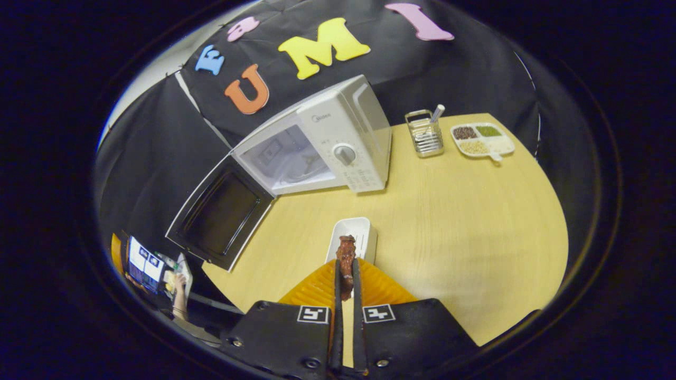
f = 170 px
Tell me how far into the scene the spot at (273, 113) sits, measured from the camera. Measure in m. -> 0.725 m
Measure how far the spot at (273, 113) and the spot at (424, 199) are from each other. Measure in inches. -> 32.0 in
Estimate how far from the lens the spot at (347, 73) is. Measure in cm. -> 51.0 cm
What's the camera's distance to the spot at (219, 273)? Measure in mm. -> 446 mm
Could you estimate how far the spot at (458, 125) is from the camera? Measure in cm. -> 37.5 cm
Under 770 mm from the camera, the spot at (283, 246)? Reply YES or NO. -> YES
